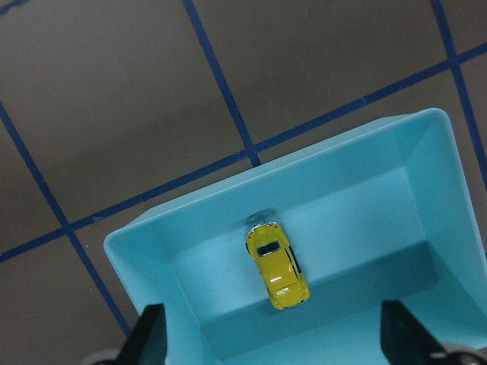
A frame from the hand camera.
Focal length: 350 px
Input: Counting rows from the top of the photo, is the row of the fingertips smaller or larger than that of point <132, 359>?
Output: The row number is smaller for the fingertips.
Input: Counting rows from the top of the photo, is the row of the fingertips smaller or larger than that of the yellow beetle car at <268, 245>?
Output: The row number is larger for the fingertips.
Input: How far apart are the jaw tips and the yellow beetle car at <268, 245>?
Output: Around 23.0 centimeters to the yellow beetle car at <268, 245>.
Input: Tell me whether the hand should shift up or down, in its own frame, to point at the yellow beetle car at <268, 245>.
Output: To aim directly at the yellow beetle car at <268, 245>, the end effector must shift, in its own frame, down.
